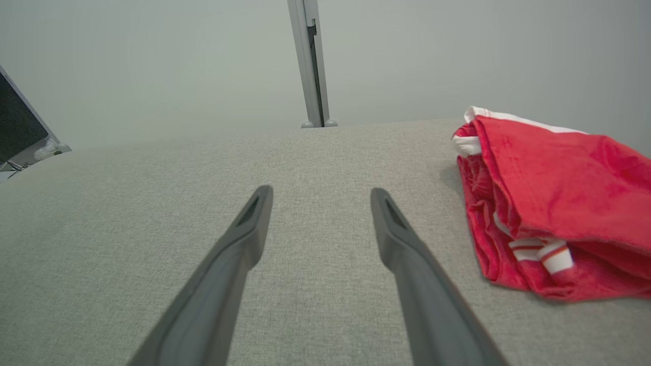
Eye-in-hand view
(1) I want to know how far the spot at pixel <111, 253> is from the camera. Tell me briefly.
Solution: Estimated at 25.2 cm.
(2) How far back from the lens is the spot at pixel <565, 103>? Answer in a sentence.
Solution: I'd estimate 61.2 cm.
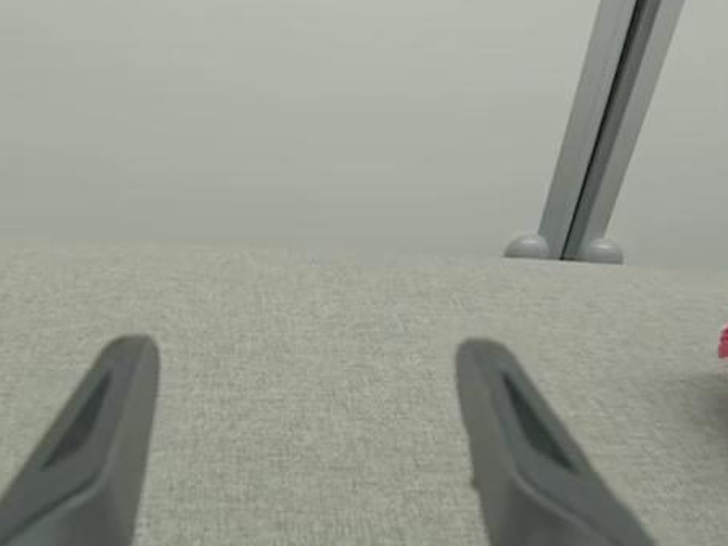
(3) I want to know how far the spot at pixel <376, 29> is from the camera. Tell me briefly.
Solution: Estimated at 62.4 cm.
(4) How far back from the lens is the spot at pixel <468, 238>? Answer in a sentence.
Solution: I'd estimate 72.3 cm.
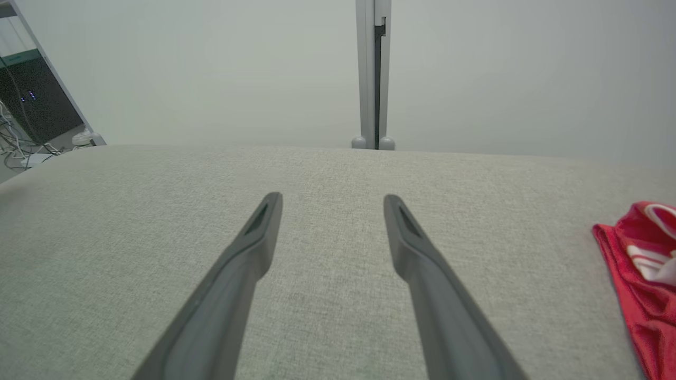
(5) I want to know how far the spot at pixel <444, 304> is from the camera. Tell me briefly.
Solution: Estimated at 6.3 cm.
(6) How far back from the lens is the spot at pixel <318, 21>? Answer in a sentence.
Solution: I'd estimate 53.0 cm.
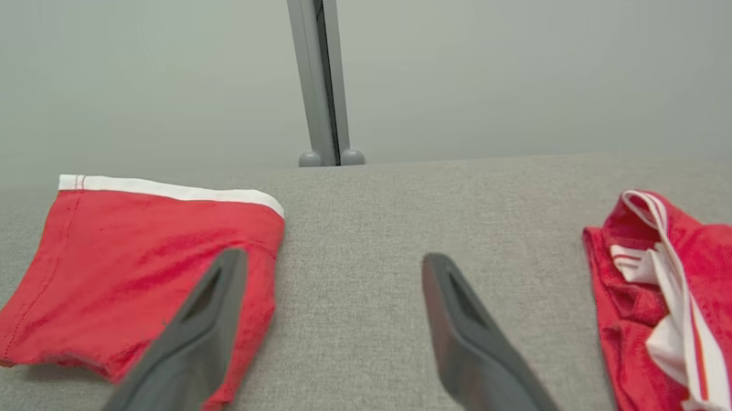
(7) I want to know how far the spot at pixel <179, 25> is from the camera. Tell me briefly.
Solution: Estimated at 64.7 cm.
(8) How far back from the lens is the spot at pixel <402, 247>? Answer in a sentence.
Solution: I'd estimate 31.2 cm.
